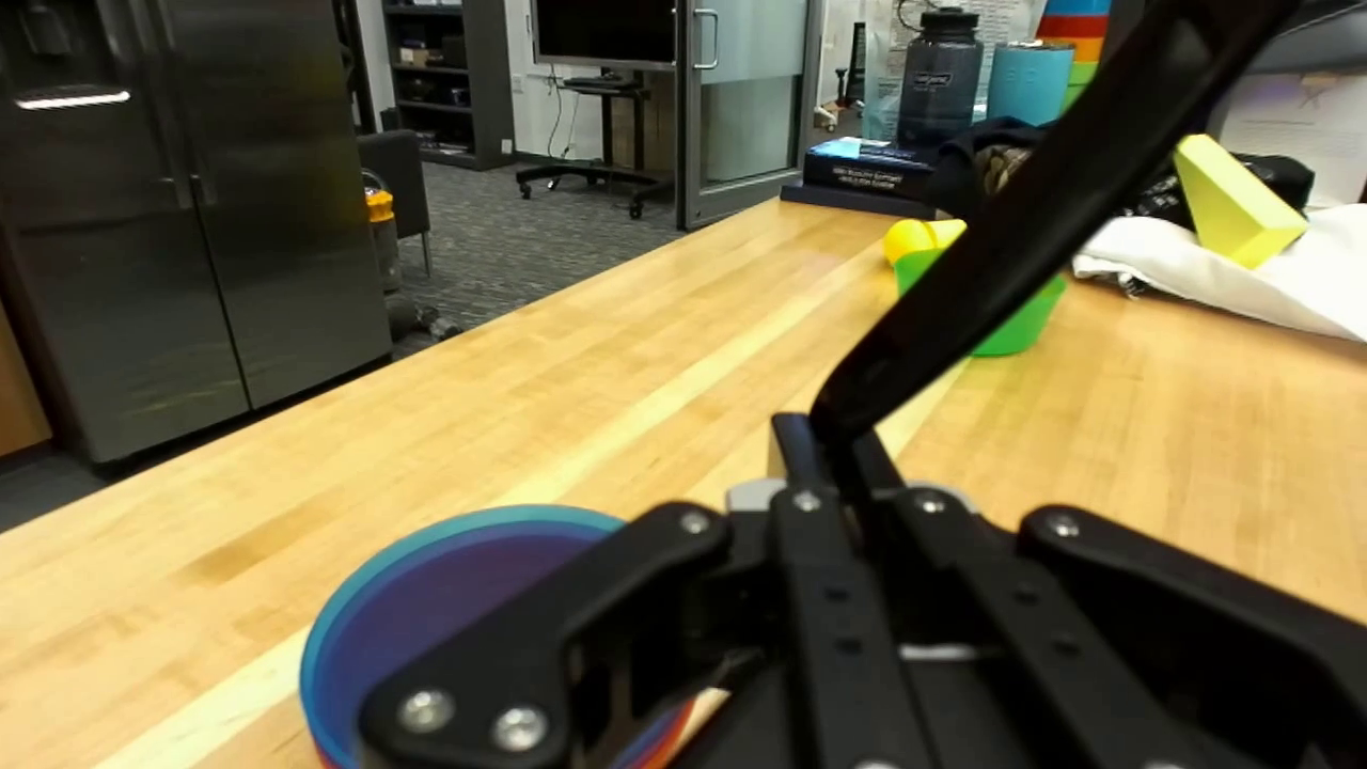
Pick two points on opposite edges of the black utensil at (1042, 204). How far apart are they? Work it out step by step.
Physical size: about 1.3 cm
Endpoints: (1012, 178), (1085, 241)
Size in the image = sqrt((1085 - 1012)^2 + (241 - 178)^2) = 96 px
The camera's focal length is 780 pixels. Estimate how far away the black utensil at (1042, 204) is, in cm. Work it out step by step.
Distance from the camera = focal length * physical size / size in the image = 780 * 1.3 / 96 = 10.6 cm
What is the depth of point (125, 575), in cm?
35.3
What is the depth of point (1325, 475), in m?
0.43
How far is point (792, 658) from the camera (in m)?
0.09
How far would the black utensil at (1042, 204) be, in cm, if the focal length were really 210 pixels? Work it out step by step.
Distance from the camera = focal length * physical size / size in the image = 210 * 1.3 / 96 = 2.8 cm
